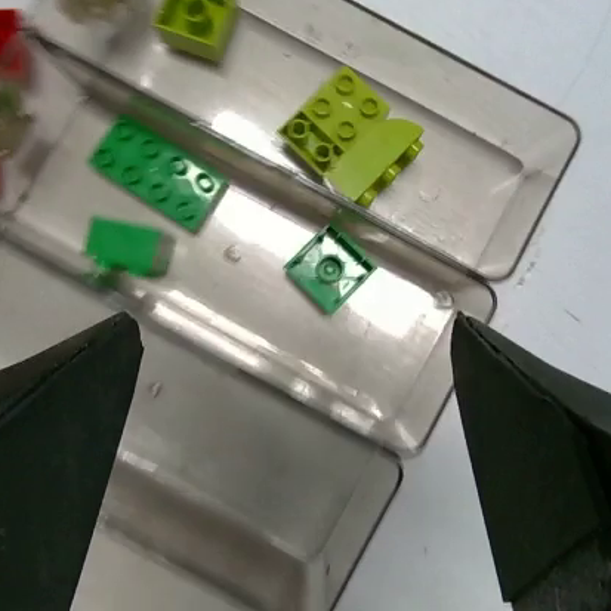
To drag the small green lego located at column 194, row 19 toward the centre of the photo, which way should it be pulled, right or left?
right
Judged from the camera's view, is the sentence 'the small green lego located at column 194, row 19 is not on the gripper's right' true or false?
true
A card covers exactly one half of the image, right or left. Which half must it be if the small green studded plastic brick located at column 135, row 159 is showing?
right
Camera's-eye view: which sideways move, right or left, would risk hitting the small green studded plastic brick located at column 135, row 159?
left
